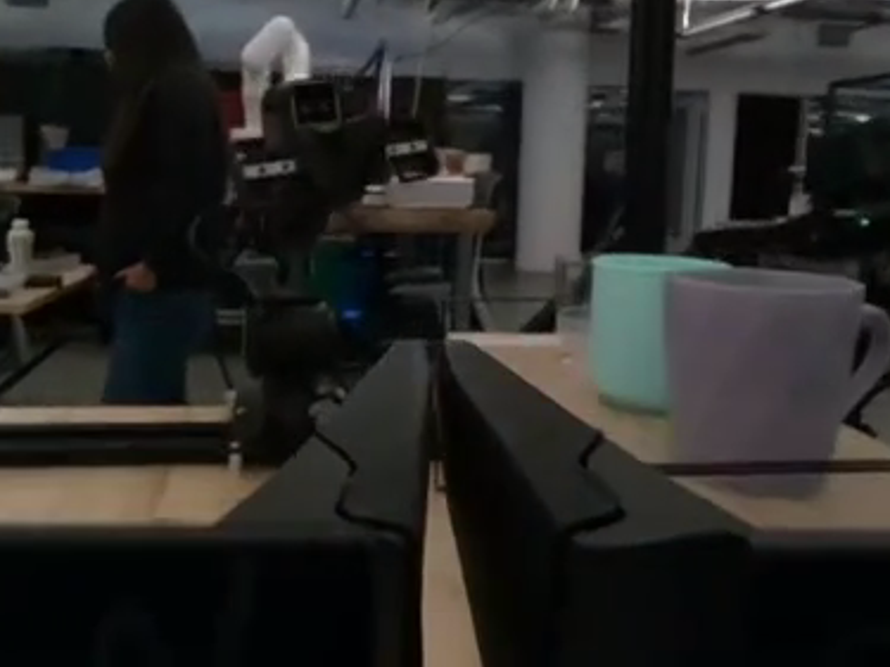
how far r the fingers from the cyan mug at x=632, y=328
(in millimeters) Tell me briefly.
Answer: Around 397 mm, I'd say.
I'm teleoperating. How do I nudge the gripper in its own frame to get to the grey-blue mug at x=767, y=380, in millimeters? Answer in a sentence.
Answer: You'd move 168 mm to the right, 120 mm down and 213 mm forward.
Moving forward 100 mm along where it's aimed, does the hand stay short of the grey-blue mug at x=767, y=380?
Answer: Yes
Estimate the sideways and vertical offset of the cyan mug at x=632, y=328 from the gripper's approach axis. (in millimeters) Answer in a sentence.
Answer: In the gripper's frame, pointing the fingers straight at the cyan mug at x=632, y=328 calls for a shift of 148 mm to the right and 153 mm down.
